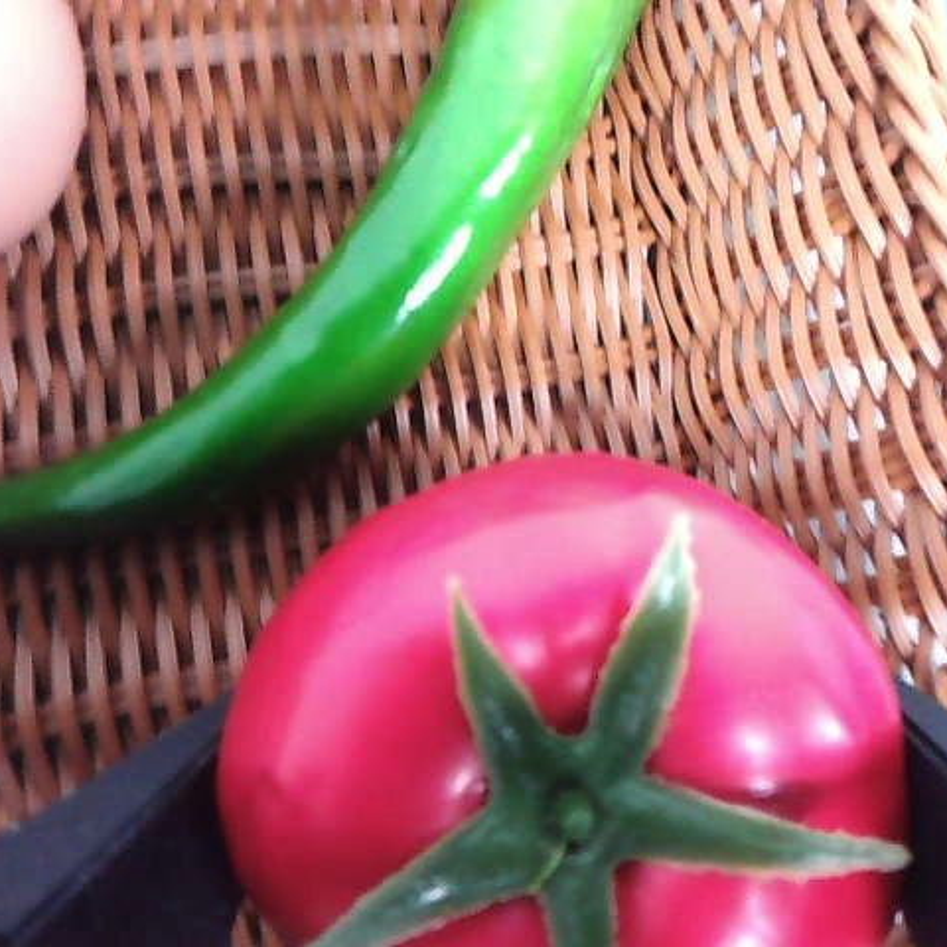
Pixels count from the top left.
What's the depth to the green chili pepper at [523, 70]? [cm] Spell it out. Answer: fifteen centimetres
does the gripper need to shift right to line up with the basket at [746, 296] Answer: yes
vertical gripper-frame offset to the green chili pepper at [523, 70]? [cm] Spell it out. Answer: up by eight centimetres
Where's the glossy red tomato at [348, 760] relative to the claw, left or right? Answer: left
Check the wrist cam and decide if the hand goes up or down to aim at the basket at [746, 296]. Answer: up
